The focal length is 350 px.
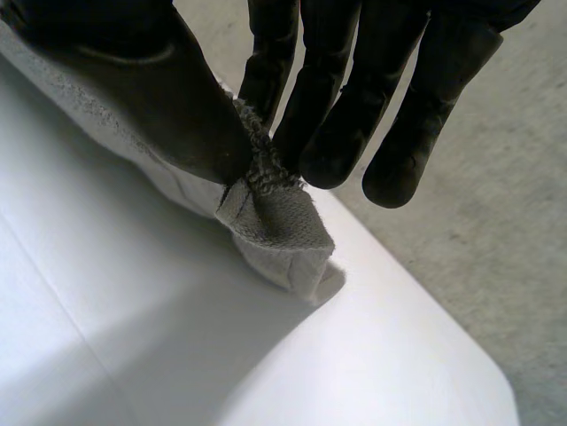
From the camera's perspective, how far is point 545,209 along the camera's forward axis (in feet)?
1.77

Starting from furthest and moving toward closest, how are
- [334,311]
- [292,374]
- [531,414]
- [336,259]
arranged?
[531,414] → [336,259] → [334,311] → [292,374]

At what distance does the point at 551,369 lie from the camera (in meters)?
0.58

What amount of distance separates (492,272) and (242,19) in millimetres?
686

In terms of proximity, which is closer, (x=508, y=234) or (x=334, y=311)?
(x=334, y=311)

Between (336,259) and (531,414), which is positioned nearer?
(336,259)

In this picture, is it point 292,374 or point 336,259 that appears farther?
point 336,259

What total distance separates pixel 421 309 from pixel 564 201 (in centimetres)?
27.3

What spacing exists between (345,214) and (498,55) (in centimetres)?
35.1

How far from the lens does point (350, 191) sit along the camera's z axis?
68.3 centimetres

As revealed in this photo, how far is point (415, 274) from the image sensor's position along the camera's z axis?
65.1 cm

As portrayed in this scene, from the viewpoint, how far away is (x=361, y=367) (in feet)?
1.18

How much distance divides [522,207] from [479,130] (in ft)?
0.46

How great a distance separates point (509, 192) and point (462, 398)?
0.32 metres

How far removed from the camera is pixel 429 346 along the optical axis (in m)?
0.49

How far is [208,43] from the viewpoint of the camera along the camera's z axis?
77.8cm

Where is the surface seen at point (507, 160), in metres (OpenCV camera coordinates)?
(0.363, -0.080, 0.554)

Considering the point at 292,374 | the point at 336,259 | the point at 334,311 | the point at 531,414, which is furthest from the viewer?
the point at 531,414

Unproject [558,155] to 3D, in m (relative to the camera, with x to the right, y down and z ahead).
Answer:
(0.421, -0.082, 0.522)

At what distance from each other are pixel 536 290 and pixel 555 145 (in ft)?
0.76

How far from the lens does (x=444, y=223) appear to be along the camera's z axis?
61.3 cm

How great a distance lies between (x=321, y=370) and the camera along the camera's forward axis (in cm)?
31.9

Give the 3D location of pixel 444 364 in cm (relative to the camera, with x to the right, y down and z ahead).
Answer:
(22.8, 21.5, 48.2)
